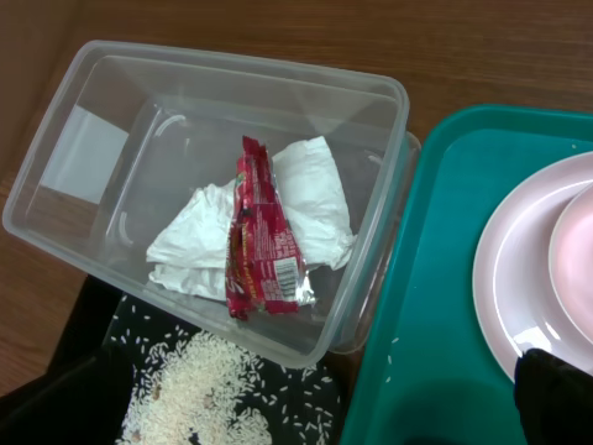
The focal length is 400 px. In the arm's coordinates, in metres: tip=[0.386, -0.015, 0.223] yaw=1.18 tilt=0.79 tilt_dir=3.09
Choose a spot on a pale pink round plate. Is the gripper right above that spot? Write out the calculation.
Pale pink round plate: pixel (524, 322)
Spot straight below the gripper: (418, 348)
Offset right in the image ≈ 0.074 m
Offset up in the image ≈ 0.018 m
Image right, in the arm's axes = (cos(yaw), sin(yaw)) = (cos(1.18), sin(1.18)) = (0.381, 0.925)
Image up, in the arm's axes = (-sin(yaw), cos(yaw)) = (-0.925, 0.381)
Move = offset right * image right + offset up * image up = 0.074 * (0.381, 0.925) + 0.018 * (-0.925, 0.381) = (0.012, 0.075) m
New position = tip + move = (0.386, -0.015) + (0.012, 0.075) = (0.398, 0.060) m
Distance to move = sqrt(0.012^2 + 0.075^2) = 0.076 m
Lined up (within 0.02 m)? 0.076 >= 0.02, so no
